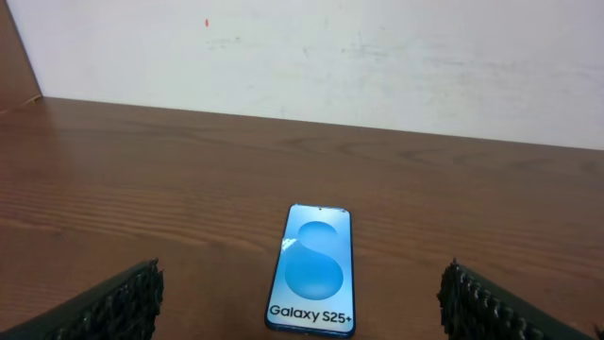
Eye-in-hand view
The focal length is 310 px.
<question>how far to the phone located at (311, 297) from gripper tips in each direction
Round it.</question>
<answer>0 inches right, 6 inches down and 5 inches forward, relative to the hand.</answer>
